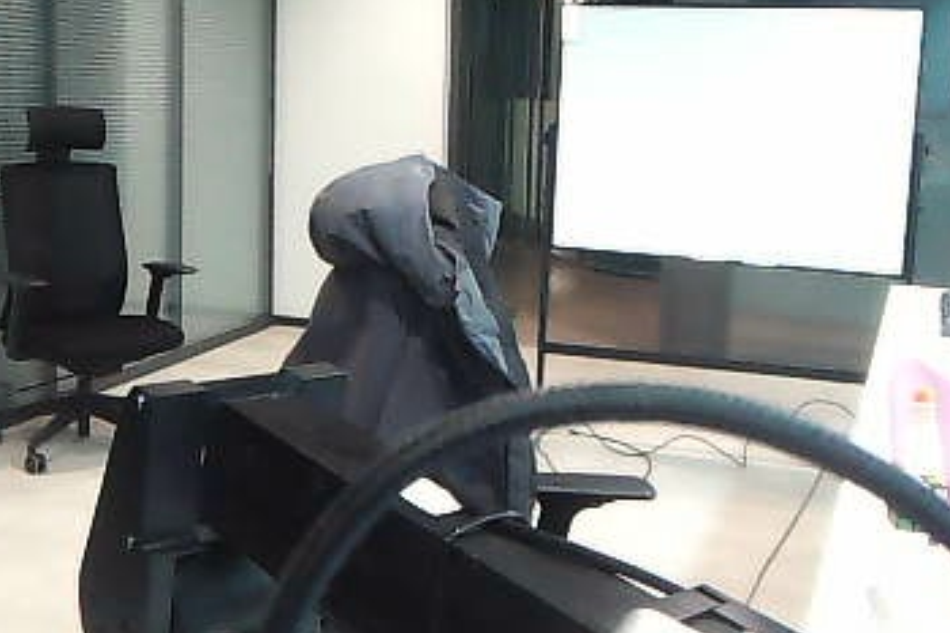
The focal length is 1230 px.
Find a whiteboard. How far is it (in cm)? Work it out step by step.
Location: (745, 137)
Opposite edges: (560, 125), (912, 142)
Apparent span = √((912 − 560)² + (142 − 125)²) = 352 px
Real span ≈ 80.1 cm
Depth = focal length × real span ÷ apparent span = 1230 × 80.1 ÷ 352 = 279.9 cm
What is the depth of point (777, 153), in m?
2.896
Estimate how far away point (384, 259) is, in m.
1.468
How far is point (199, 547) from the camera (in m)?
0.437
